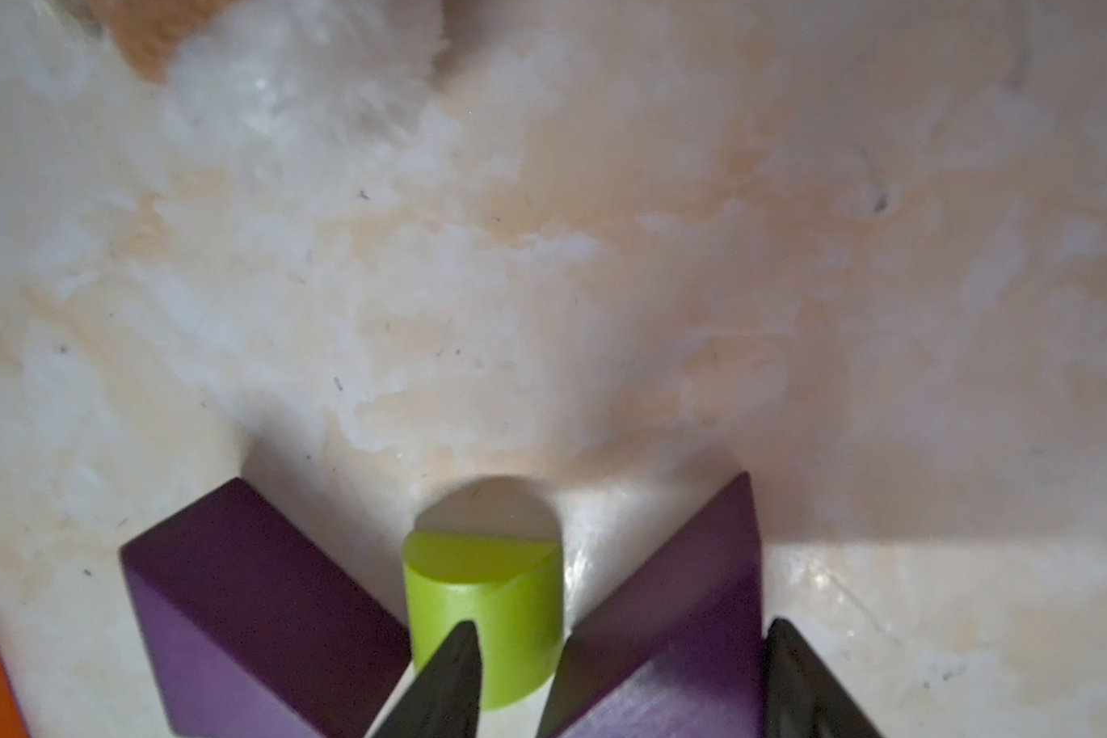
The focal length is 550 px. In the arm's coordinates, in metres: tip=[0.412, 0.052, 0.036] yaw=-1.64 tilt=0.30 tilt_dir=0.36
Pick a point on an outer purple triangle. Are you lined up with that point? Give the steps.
Outer purple triangle: pixel (671, 672)
Spot straight below the gripper: (614, 651)
Offset right in the image: about 0.010 m
Offset up in the image: about 0.002 m
Image right, in the arm's axes = (cos(yaw), sin(yaw)) = (cos(-1.64), sin(-1.64)) = (-0.069, -0.998)
Image up, in the arm's axes = (-sin(yaw), cos(yaw)) = (0.998, -0.069)
Move = offset right * image right + offset up * image up = 0.010 * (-0.069, -0.998) + 0.002 * (0.998, -0.069) = (0.001, -0.010) m
New position = tip + move = (0.412, 0.052) + (0.001, -0.010) = (0.413, 0.042) m
Distance to move = sqrt(0.001^2 + (-0.010)^2) = 0.010 m
Lined up (within 0.02 m)? 0.010 < 0.02, so yes
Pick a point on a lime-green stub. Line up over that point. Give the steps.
Lime-green stub: pixel (483, 612)
Spot straight below the gripper: (614, 651)
Offset right in the image: about -0.027 m
Offset up in the image: about 0.000 m
Image right, in the arm's axes = (cos(yaw), sin(yaw)) = (cos(-1.64), sin(-1.64)) = (-0.069, -0.998)
Image up, in the arm's axes = (-sin(yaw), cos(yaw)) = (0.998, -0.069)
Move = offset right * image right + offset up * image up = -0.027 * (-0.069, -0.998) + 0.000 * (0.998, -0.069) = (0.002, 0.027) m
New position = tip + move = (0.412, 0.052) + (0.002, 0.027) = (0.414, 0.079) m
Distance to move = sqrt(0.002^2 + 0.027^2) = 0.027 m
Lined up before the move (within 0.02 m)? 0.027 >= 0.02, so no
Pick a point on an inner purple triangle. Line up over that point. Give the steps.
Inner purple triangle: pixel (250, 630)
Spot straight below the gripper: (614, 651)
Offset right in the image: about -0.075 m
Offset up in the image: about -0.005 m (as if seen from straight overhead; perspective puts the point's pixel above the landing spot)
Image right, in the arm's axes = (cos(yaw), sin(yaw)) = (cos(-1.64), sin(-1.64)) = (-0.069, -0.998)
Image up, in the arm's axes = (-sin(yaw), cos(yaw)) = (0.998, -0.069)
Move = offset right * image right + offset up * image up = -0.075 * (-0.069, -0.998) + (-0.005) * (0.998, -0.069) = (0.000, 0.075) m
New position = tip + move = (0.412, 0.052) + (0.000, 0.075) = (0.412, 0.127) m
Distance to move = sqrt(0.000^2 + 0.075^2) = 0.075 m
Lined up before the move (within 0.02 m)? 0.075 >= 0.02, so no
